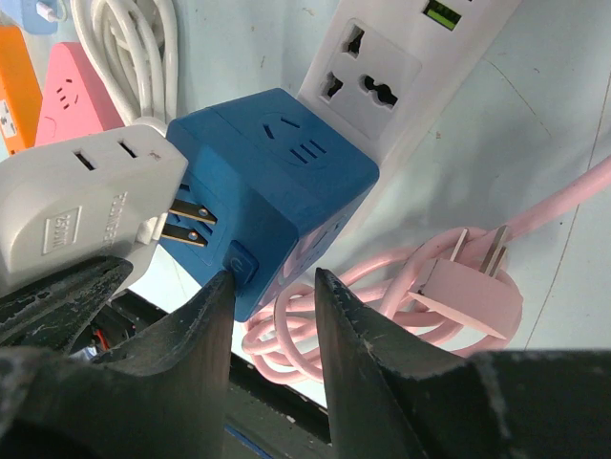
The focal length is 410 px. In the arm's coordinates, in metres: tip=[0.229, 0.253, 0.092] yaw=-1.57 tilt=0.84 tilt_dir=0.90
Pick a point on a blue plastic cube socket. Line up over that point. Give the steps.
Blue plastic cube socket: pixel (280, 177)
Where the gripper would land: (274, 278)
Error right in the image ≈ 0.003 m
Error up in the image ≈ 0.039 m
Image right, in the arm's axes = (cos(yaw), sin(yaw)) = (cos(-1.57), sin(-1.57)) = (0.001, -1.000)
Image up, in the arm's axes = (-sin(yaw), cos(yaw)) = (1.000, 0.001)
Move = error right · image right + error up · image up = 0.003 · (0.001, -1.000) + 0.039 · (1.000, 0.001) = (0.039, -0.003) m
Target = tip + move = (0.229, 0.253) + (0.039, -0.003) = (0.268, 0.250) m
Distance to move = √(0.039² + (-0.003)²) = 0.039 m
Lined up to begin with (within 0.02 m)? 0.039 ≥ 0.02, so no
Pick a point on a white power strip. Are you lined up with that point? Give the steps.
White power strip: pixel (403, 47)
Where the gripper would land: (274, 278)
Error right in the image ≈ 0.017 m
Error up in the image ≈ 0.078 m
Image right, in the arm's axes = (cos(yaw), sin(yaw)) = (cos(-1.57), sin(-1.57)) = (0.001, -1.000)
Image up, in the arm's axes = (-sin(yaw), cos(yaw)) = (1.000, 0.001)
Move = error right · image right + error up · image up = 0.017 · (0.001, -1.000) + 0.078 · (1.000, 0.001) = (0.078, -0.017) m
Target = tip + move = (0.229, 0.253) + (0.078, -0.017) = (0.307, 0.236) m
Distance to move = √(0.078² + (-0.017)²) = 0.080 m
Lined up (within 0.02 m)? 0.080 ≥ 0.02, so no
